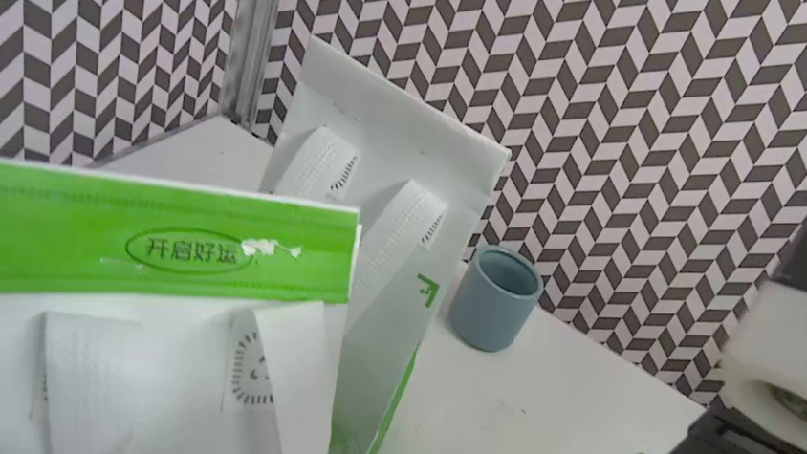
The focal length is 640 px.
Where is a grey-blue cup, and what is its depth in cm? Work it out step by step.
Location: (500, 286)
Endpoints: (470, 345), (518, 254)
Size in the image = √((518 - 470)² + (345 - 254)²) = 103 px
Real size ≈ 9.7 cm
Depth = focal length × real size / size in the image = 640 × 9.7 / 103 = 60.3 cm
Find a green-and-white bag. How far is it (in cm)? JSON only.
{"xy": [143, 326], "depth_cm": 19.4}
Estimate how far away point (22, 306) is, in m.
0.172
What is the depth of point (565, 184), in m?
0.732
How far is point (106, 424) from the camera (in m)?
0.190
